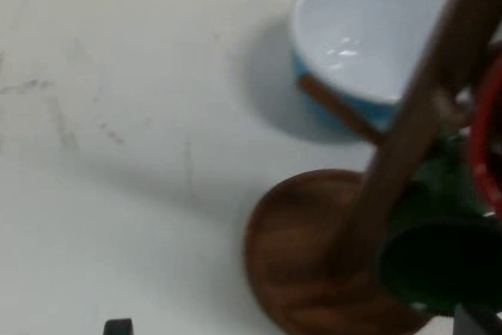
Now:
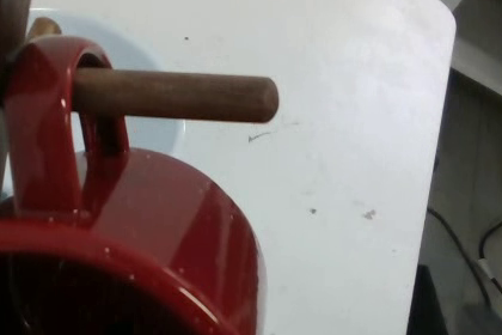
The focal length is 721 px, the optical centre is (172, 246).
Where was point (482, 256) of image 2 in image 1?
out of view
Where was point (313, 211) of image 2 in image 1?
out of view
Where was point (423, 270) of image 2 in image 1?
out of view
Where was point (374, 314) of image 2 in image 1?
out of view
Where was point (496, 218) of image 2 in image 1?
out of view
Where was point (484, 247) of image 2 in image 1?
out of view
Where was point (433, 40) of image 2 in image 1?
out of view
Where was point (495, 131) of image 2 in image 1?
out of view
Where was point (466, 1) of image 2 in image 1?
out of view
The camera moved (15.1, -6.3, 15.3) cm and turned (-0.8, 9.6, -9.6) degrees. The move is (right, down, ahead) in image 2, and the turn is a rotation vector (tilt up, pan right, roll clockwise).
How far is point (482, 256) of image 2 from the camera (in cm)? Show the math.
Same point in image 1: out of view, so can't triangulate
Depth by eye ≈ 131.2 cm
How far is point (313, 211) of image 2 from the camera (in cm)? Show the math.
Same point in image 1: out of view, so can't triangulate
Depth by eye ≈ 52.7 cm
